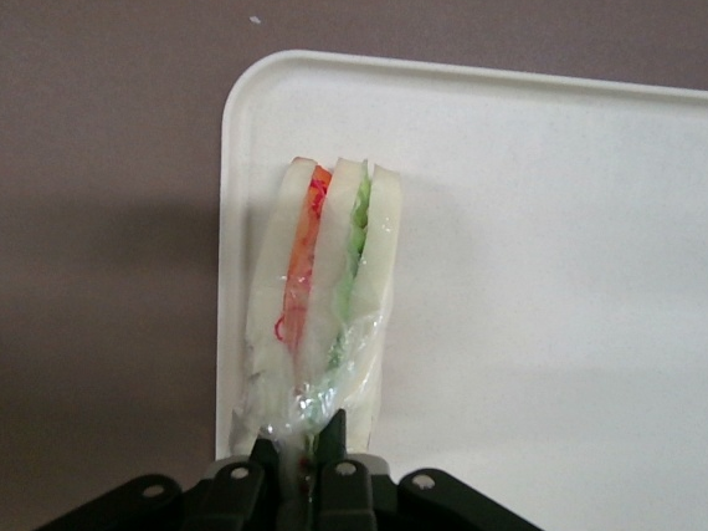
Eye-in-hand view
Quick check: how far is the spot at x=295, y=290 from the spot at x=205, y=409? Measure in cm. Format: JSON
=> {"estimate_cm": 14.5}
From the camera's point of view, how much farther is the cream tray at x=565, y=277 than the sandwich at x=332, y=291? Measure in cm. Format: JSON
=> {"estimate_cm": 9.5}
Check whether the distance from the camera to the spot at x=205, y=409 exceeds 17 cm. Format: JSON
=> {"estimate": true}
